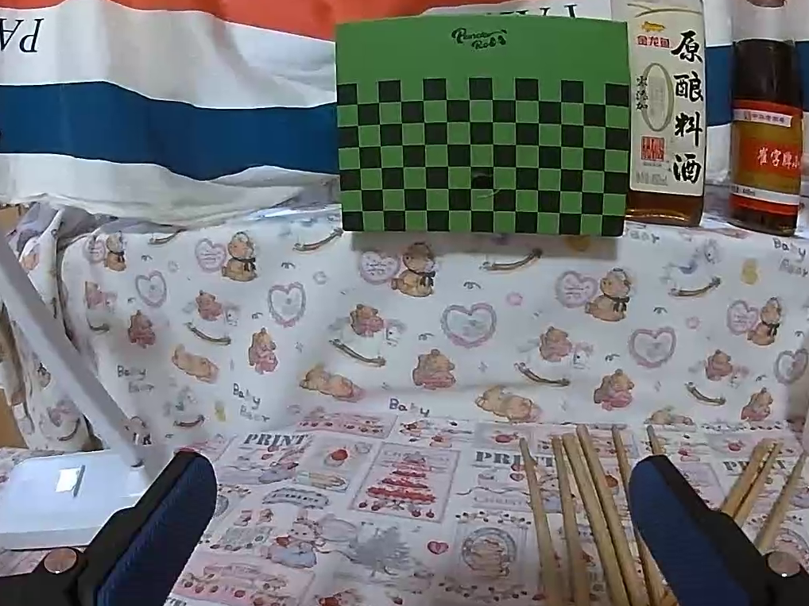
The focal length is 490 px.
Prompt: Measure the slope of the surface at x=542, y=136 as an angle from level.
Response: approx. 86 degrees

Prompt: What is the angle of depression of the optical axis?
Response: approx. 17 degrees

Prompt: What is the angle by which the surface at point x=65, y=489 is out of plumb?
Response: approx. 83 degrees

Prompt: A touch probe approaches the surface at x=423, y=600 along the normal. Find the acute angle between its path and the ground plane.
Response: approx. 90 degrees

